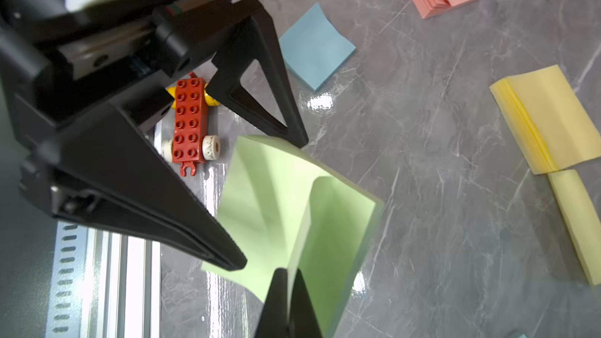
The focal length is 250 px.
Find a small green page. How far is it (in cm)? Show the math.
Location: (284, 212)
Edge pixels: (222, 192), (356, 273)
Span in pixels = sqrt((356 - 222)**2 + (273 - 192)**2) = 157 px
Actual span ~ 7.4 cm
Distance from the camera = focal length * actual span / span in pixels = 250 * 7.4 / 157 = 11.8 cm
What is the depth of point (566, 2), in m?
0.32
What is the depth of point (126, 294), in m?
0.28
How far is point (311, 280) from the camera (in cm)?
10.3
